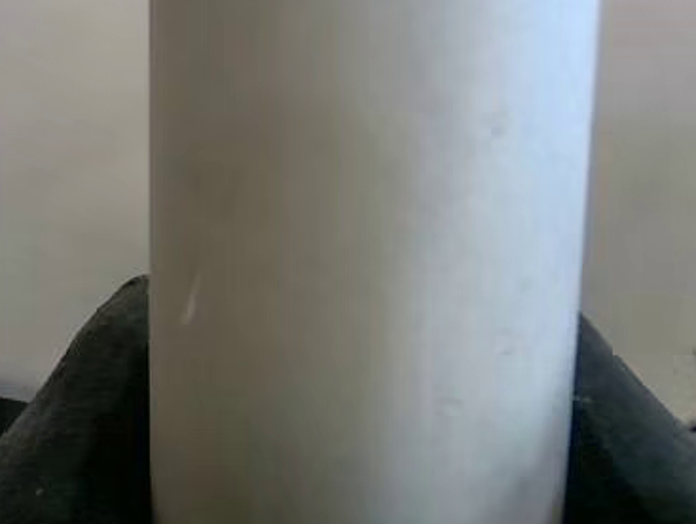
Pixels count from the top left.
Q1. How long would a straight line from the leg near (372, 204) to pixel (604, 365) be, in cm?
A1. 3.1

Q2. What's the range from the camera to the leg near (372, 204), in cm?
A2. 5.5

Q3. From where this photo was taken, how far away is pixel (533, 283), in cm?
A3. 6.0

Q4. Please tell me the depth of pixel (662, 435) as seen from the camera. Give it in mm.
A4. 67

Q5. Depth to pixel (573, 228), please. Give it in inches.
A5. 2.6

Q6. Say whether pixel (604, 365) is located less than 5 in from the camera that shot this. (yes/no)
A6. yes

